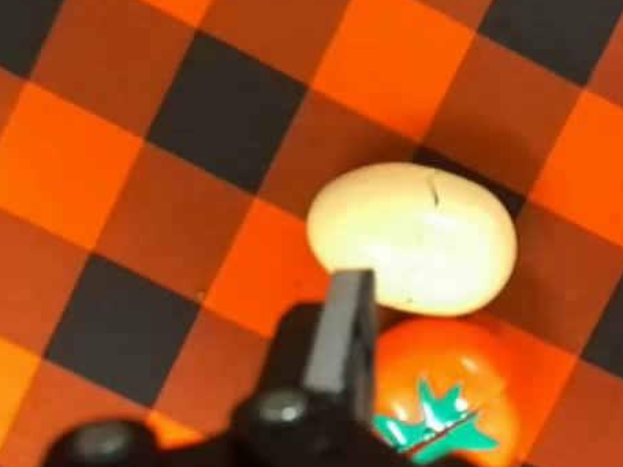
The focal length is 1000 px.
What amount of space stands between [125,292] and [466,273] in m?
0.117

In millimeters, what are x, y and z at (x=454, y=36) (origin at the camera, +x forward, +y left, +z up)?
(317, -46, 63)

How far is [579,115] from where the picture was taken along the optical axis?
0.316 metres

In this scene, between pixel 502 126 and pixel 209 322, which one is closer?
pixel 502 126

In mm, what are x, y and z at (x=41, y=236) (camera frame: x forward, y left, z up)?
(343, 86, -1)

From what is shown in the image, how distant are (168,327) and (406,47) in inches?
4.78

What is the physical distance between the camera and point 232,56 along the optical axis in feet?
1.069

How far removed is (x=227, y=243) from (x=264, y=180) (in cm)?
2.4

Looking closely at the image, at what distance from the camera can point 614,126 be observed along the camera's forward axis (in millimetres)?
315

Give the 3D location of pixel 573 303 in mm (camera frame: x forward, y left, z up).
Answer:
(327, -87, -24)

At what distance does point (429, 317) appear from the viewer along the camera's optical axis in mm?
304

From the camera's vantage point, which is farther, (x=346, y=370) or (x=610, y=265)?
(x=610, y=265)

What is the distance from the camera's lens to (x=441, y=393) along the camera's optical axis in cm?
29.1

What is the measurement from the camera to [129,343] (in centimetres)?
34.6

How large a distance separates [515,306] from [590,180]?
4.9cm

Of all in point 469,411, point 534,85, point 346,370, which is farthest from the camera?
point 534,85

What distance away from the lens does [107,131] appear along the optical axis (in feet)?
1.097

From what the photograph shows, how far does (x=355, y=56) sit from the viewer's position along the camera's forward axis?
1.054 ft

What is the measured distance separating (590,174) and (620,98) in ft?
0.086

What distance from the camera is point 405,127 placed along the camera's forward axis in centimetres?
32.3

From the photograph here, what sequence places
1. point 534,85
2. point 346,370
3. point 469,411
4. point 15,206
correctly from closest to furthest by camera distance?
point 346,370, point 469,411, point 534,85, point 15,206

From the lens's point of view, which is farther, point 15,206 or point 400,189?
point 15,206

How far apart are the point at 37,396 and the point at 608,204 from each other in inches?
7.87
